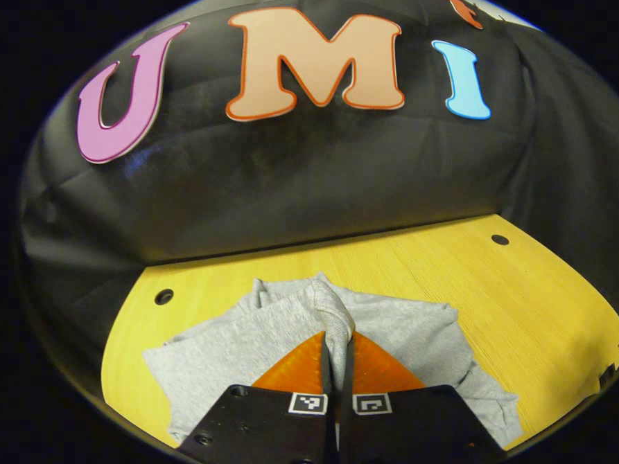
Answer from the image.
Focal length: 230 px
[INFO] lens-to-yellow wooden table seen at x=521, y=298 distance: 243 millimeters
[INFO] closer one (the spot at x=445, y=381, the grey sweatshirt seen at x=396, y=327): The spot at x=445, y=381
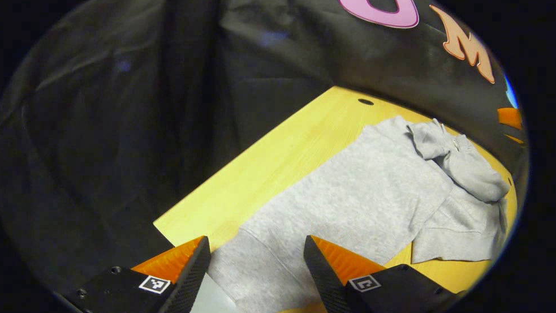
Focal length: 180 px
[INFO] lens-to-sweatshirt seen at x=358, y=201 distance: 195 millimeters
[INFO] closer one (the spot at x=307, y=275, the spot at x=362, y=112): The spot at x=307, y=275
